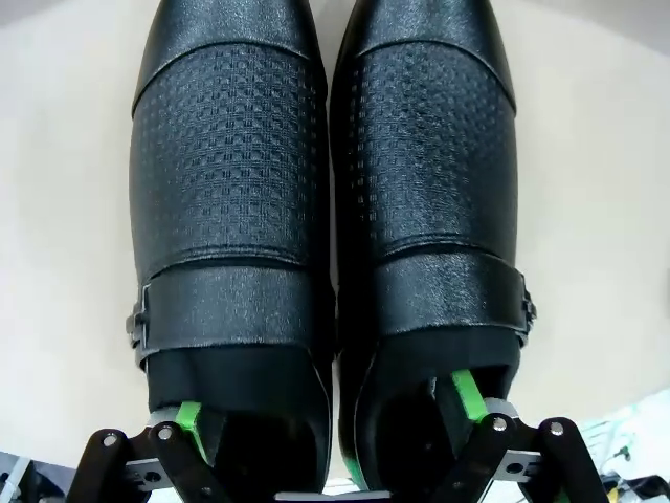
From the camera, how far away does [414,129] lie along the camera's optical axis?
0.120m

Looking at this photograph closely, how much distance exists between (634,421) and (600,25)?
2.121ft

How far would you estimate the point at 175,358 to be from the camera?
100 mm

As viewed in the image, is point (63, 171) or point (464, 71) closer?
point (464, 71)

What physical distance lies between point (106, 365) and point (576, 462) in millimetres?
241

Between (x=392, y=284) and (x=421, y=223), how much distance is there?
2.1cm

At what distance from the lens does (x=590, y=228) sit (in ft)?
0.679

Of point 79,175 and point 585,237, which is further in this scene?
point 585,237

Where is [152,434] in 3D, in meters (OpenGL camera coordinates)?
(-0.050, -0.049, -0.089)

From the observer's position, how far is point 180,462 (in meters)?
0.080

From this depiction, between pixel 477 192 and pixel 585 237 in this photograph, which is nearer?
pixel 477 192

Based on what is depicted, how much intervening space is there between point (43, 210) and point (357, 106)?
17.5 cm

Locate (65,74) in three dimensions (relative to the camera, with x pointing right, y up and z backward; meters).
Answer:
(-0.138, 0.093, -0.143)

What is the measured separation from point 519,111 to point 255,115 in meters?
0.144

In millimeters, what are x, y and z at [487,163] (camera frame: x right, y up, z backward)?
(55, 33, -125)

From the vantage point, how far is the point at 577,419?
27.4 cm

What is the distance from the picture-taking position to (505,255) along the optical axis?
124 millimetres

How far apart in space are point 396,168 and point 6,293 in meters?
0.242

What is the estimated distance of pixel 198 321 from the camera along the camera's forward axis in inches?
3.95

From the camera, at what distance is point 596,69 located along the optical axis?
172 millimetres

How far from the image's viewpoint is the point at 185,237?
108mm

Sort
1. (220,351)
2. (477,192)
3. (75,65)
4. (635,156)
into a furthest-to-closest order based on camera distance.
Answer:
(635,156)
(75,65)
(477,192)
(220,351)

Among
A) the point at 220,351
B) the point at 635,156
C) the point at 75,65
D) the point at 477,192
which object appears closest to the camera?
the point at 220,351
